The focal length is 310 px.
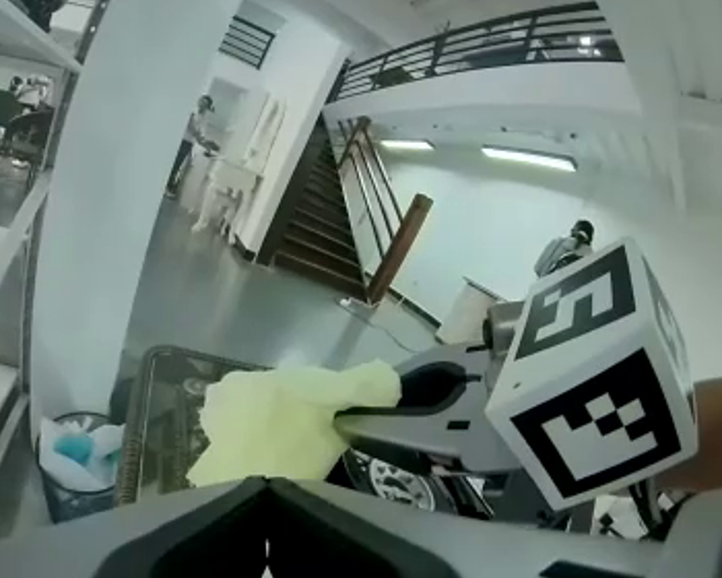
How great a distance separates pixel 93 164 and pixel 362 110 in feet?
16.603

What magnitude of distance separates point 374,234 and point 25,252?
3.643m

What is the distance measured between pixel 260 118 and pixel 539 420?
377.9cm

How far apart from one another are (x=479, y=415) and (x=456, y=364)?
50 millimetres

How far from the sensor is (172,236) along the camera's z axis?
2320mm

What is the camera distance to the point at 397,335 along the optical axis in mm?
3037

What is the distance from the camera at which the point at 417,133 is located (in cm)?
479.8

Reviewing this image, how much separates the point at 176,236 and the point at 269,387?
106.82 inches

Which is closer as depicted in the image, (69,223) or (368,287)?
(69,223)

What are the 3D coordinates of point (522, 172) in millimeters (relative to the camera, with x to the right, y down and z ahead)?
(2022, -1413, 3794)

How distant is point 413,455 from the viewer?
160 millimetres

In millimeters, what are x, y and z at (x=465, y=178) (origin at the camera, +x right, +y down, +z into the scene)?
(1458, -1495, 4338)

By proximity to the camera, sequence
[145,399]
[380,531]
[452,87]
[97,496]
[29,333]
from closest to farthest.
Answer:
[380,531]
[145,399]
[97,496]
[29,333]
[452,87]

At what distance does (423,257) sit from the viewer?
4.506 meters

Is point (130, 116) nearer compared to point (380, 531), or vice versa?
point (380, 531)

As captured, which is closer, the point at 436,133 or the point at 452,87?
the point at 452,87

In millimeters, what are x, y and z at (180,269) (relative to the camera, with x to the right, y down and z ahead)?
(-1234, -162, 1911)

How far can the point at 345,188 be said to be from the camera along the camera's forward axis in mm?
4659

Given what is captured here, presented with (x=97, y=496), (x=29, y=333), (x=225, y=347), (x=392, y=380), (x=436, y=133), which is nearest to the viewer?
(x=392, y=380)

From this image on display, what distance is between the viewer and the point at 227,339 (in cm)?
151.8

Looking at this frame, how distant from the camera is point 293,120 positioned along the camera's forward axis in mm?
2619

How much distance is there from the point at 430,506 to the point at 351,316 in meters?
2.600

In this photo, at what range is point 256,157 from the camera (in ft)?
9.732
